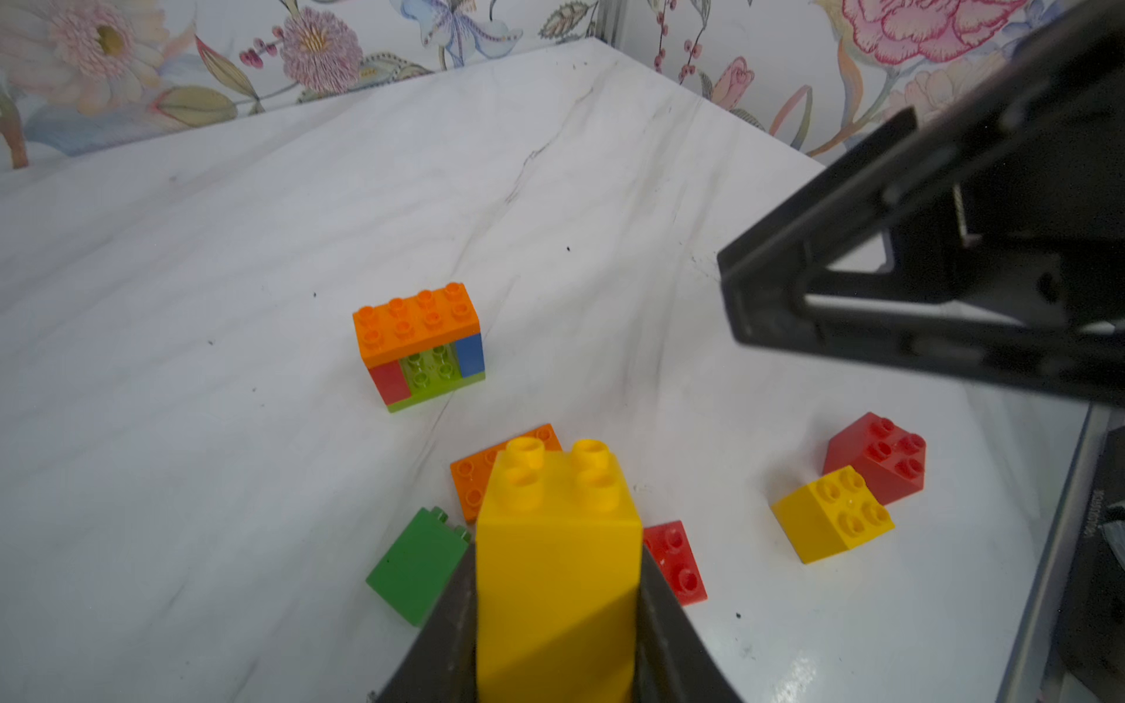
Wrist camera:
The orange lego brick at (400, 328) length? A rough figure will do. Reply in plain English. 6 centimeters or so.
